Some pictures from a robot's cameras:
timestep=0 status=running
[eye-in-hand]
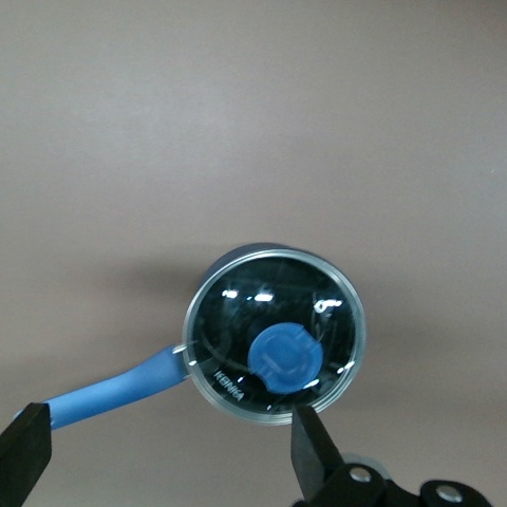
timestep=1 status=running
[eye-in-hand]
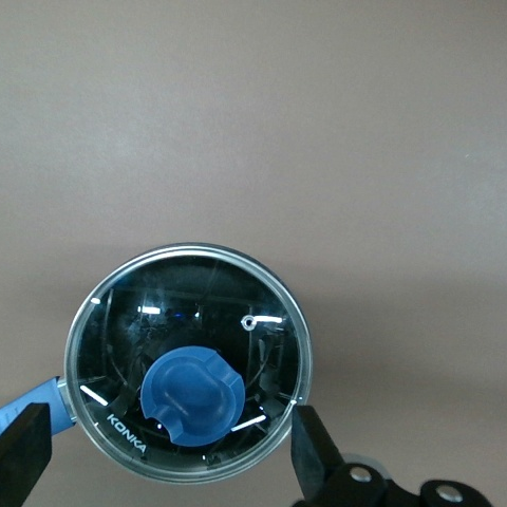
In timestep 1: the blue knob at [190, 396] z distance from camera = 10in
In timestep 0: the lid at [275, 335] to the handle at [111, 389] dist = 6in
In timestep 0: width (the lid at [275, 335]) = 7in
